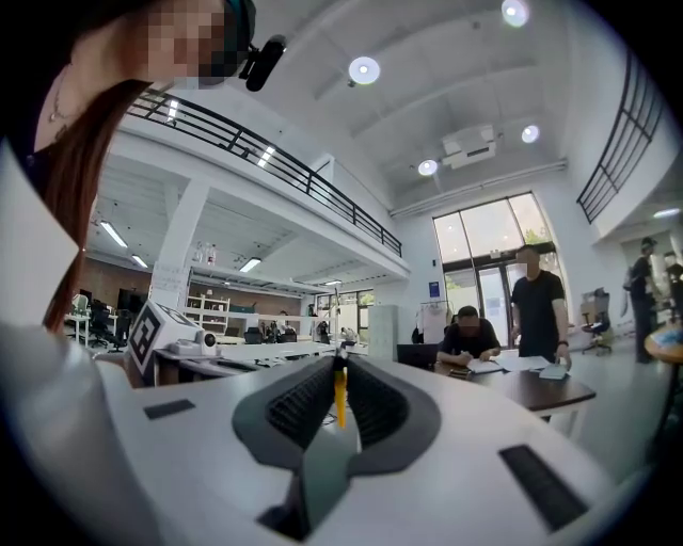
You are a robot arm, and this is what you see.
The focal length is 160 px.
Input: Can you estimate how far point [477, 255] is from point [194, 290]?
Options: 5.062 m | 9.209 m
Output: 9.209 m
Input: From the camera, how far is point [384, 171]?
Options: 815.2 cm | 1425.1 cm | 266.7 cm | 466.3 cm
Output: 466.3 cm
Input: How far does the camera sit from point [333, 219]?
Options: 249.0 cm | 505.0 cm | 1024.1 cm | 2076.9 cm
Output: 249.0 cm
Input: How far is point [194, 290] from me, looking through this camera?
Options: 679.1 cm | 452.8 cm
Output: 452.8 cm
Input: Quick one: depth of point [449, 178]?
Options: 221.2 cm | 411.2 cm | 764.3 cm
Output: 411.2 cm
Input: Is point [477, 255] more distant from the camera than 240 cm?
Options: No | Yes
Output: Yes
